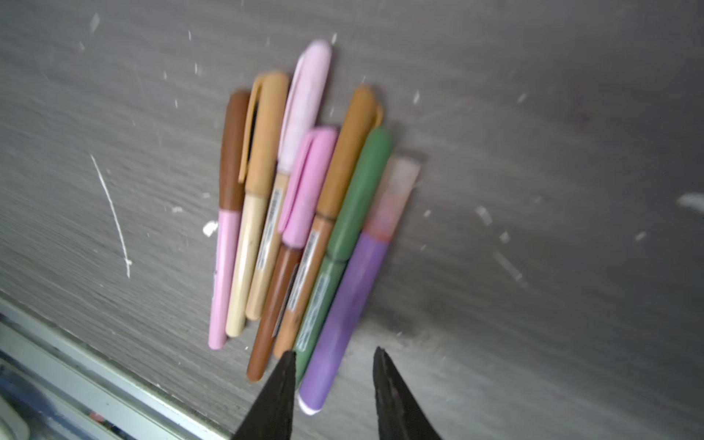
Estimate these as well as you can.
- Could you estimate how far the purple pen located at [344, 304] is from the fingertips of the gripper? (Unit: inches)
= 1.2
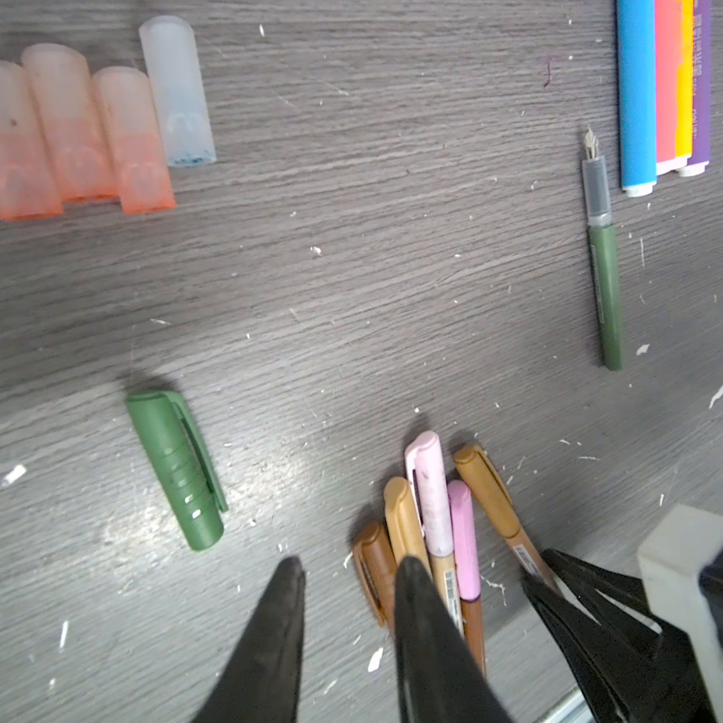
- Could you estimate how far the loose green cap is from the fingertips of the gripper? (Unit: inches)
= 3.0
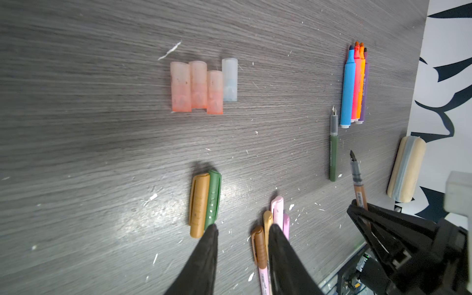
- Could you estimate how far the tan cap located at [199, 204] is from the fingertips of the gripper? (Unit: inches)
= 2.8
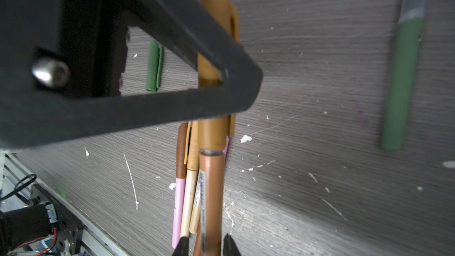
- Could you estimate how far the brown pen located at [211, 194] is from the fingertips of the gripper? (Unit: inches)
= 1.3
